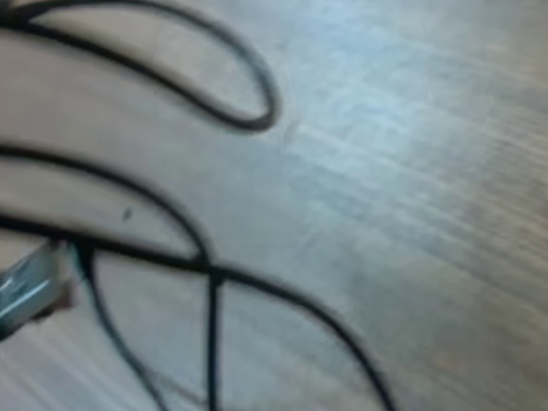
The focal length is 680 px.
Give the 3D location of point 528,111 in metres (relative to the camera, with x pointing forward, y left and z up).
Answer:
(0.245, -0.097, 0.036)

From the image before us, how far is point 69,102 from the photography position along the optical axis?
0.403 meters

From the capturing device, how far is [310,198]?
299mm

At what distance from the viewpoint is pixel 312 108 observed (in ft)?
1.000

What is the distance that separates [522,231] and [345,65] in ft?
0.359

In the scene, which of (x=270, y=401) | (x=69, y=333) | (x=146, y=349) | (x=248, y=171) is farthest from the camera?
(x=69, y=333)

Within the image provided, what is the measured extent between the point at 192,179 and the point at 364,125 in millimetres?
96

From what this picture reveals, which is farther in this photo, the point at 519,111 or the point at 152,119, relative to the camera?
the point at 152,119

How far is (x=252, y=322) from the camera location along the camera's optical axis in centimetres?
30.9

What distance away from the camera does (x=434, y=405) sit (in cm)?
25.2

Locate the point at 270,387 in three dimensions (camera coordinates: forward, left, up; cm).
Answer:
(29.8, 0.0, -7.9)

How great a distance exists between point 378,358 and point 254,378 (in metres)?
0.063

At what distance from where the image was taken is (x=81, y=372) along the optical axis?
368 millimetres

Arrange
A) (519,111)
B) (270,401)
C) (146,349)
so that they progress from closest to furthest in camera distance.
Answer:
(519,111)
(270,401)
(146,349)

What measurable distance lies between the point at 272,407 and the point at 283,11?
180 mm

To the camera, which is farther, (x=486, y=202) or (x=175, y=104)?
(x=175, y=104)

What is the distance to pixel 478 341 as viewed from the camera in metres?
0.245

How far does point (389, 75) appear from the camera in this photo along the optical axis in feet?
0.930

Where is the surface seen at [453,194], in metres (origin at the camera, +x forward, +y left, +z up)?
(0.259, -0.071, 0.005)

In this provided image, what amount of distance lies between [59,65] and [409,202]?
0.237 meters

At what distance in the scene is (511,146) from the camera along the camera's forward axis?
24.7 centimetres

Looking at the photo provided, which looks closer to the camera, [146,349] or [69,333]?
[146,349]

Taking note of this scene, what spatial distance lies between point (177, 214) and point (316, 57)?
0.103m
